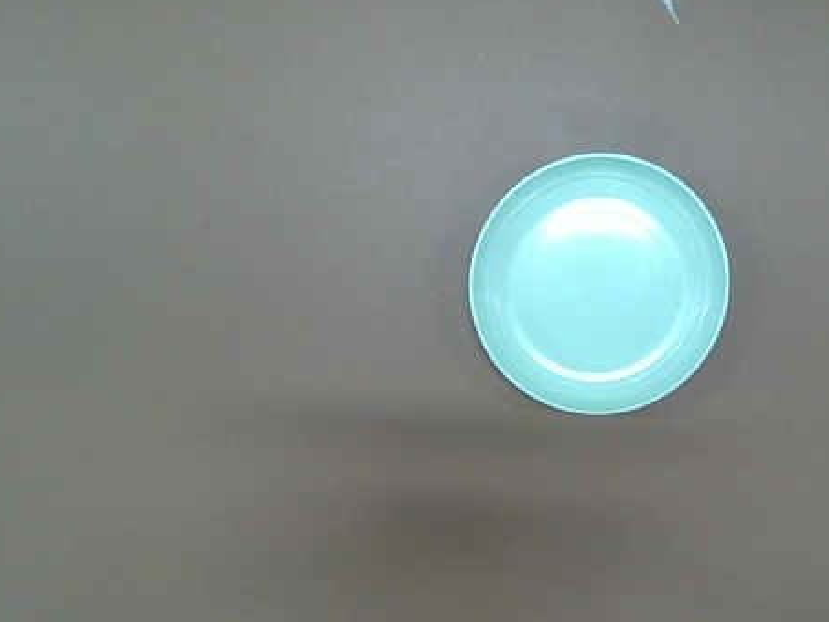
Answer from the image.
Q1. Can you estimate how wide the green plate at (599, 264) actually is?
A1. 7.8 inches

